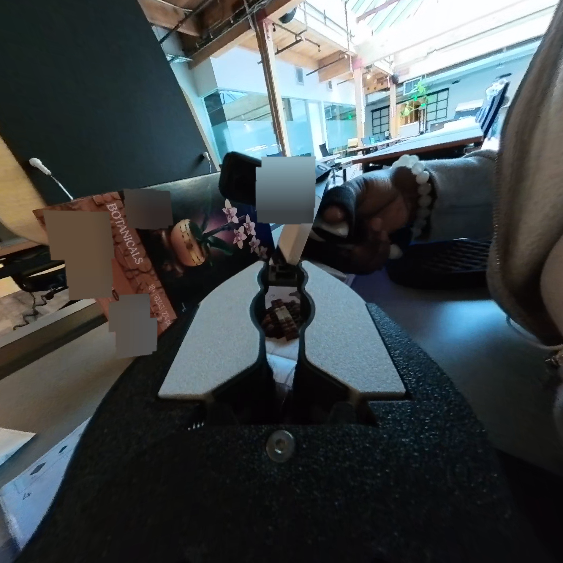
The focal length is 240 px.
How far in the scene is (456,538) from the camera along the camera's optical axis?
0.039 m

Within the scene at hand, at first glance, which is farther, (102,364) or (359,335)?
(102,364)

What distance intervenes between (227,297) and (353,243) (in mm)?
145

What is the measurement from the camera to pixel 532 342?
21.0cm

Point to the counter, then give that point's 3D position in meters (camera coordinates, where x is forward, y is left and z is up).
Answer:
[428,322], at (0.257, -0.157, -0.044)

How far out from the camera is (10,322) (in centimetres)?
232.8

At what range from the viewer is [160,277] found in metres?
0.291

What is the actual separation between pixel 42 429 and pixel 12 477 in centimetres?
4.2

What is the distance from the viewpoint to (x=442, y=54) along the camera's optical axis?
4720 mm

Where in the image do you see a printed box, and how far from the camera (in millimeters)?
(181, 251), 309 millimeters

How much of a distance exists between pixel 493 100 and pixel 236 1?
4187 mm

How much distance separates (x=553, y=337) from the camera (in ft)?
0.509

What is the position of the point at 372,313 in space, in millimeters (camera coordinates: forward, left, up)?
(90, -34, -12)

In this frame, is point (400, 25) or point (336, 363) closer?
point (336, 363)

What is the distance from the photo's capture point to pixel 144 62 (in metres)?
0.405

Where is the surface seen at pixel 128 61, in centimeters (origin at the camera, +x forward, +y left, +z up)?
(38.6, 24.9, 35.7)

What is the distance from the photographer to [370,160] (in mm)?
1707

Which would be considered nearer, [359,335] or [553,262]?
[359,335]

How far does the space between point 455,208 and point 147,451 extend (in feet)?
1.017
